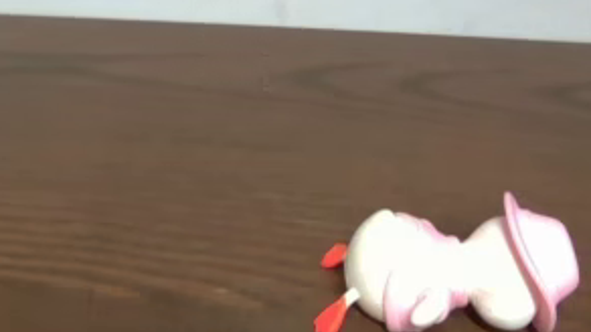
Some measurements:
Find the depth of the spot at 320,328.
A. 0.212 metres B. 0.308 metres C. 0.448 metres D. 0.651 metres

B.

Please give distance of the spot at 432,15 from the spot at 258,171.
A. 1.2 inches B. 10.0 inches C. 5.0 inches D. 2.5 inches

B.

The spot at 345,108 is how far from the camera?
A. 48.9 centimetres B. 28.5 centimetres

A.

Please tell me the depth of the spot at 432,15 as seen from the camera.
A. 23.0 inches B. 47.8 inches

A.

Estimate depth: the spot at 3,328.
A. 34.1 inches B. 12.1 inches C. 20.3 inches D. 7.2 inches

B.

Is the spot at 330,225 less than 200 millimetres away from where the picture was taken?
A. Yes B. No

B.

